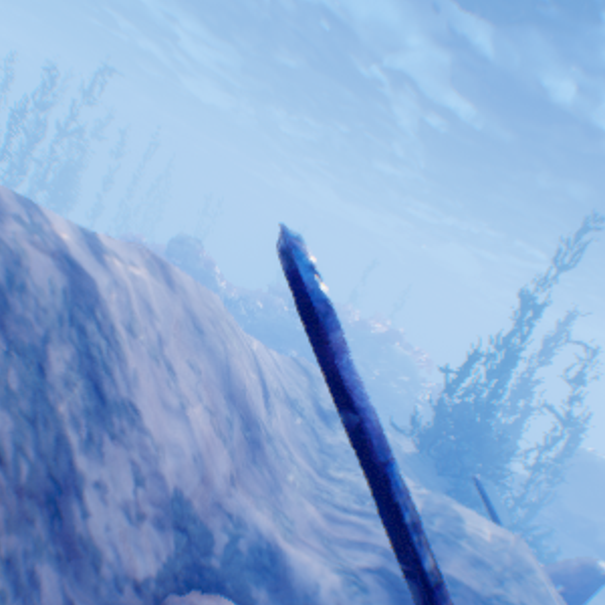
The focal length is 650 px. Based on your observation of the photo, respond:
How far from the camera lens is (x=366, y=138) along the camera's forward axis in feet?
119

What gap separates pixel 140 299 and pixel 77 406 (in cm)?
174

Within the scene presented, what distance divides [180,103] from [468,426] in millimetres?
43445

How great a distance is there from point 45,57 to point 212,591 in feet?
232

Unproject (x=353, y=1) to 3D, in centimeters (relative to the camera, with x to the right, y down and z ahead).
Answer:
(147, -944, 2238)

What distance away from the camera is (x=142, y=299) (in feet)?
20.7

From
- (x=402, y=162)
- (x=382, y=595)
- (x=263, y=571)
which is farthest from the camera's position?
(x=402, y=162)

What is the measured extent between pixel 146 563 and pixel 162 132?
74.3 metres

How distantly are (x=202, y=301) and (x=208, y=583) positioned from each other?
3610 mm

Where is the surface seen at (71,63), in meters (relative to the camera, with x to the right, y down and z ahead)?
(-21.78, -21.77, 61.41)

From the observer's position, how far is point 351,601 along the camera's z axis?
6.21 metres

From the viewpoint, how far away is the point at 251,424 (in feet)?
25.1

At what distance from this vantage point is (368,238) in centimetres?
7246

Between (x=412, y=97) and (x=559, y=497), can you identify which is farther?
(x=412, y=97)

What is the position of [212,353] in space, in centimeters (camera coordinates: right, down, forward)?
(-105, 62, 728)

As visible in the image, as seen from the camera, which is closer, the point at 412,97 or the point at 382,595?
the point at 382,595

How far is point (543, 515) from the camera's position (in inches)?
938

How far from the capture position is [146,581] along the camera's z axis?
15.5ft

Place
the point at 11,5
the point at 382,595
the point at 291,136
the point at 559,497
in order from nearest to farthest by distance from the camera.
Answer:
the point at 382,595, the point at 559,497, the point at 291,136, the point at 11,5

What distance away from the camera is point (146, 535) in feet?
16.2

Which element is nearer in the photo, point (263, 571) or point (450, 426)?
point (263, 571)

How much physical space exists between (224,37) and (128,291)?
28.9 meters

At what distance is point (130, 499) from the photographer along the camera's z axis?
16.2 feet
